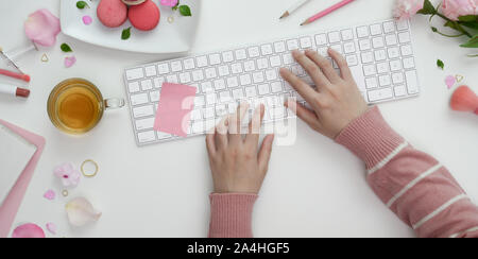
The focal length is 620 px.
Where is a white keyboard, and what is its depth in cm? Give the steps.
Pixel: (262, 78)
Edges: (129, 101), (411, 50)
Size in pixels = √((411 - 129)² + (101 - 50)²) = 287 px
Physical size ≈ 41.3 cm
Depth = focal length · physical size / size in pixels = 620 · 41.3 / 287 = 89.2 cm
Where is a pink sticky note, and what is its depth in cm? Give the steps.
Pixel: (174, 108)
Edges: (169, 133), (181, 85)
Size in pixels = √((181 - 169)² + (133 - 85)²) = 49 px
Physical size ≈ 7.1 cm
Depth = focal length · physical size / size in pixels = 620 · 7.1 / 49 = 89.8 cm
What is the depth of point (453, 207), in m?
0.86
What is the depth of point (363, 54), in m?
0.89
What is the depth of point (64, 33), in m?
0.89
